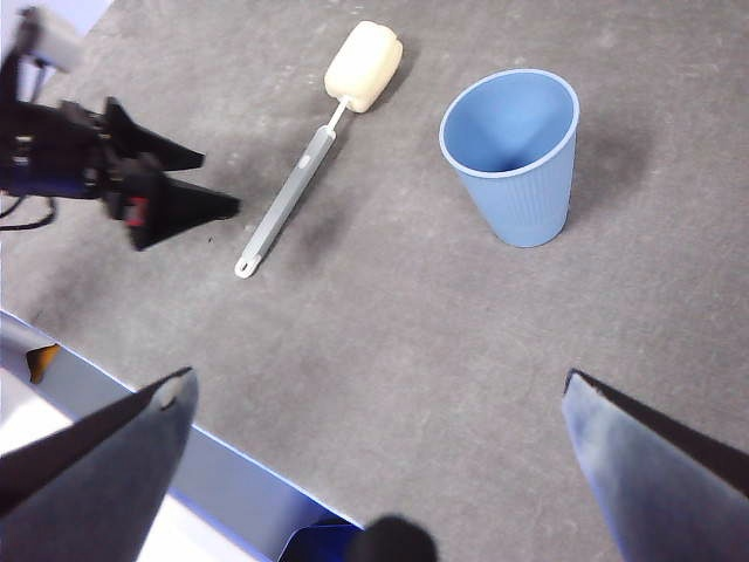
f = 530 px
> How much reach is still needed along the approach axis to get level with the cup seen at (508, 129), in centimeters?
26.2 cm
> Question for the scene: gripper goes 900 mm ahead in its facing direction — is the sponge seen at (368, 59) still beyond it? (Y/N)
N
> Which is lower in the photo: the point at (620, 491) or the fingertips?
the point at (620, 491)
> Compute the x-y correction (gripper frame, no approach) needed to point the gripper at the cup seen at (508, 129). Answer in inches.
3.4 in to the right; 1.5 in up
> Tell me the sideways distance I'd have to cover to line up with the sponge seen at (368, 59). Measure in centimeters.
1.3 cm to the left
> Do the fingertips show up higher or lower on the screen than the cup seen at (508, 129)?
lower
